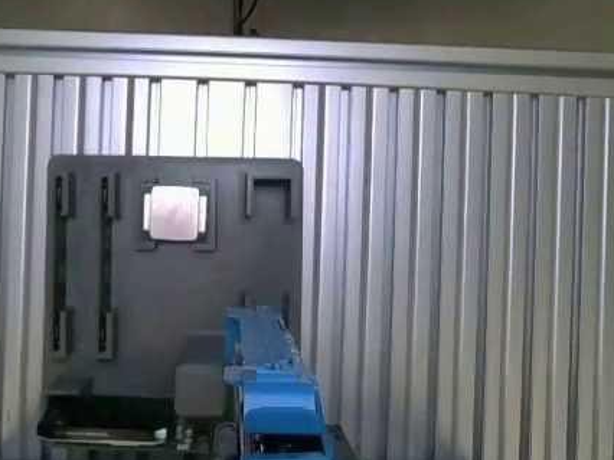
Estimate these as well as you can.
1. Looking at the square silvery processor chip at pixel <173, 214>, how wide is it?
1.8 inches
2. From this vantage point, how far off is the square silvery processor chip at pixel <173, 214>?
17.5 inches
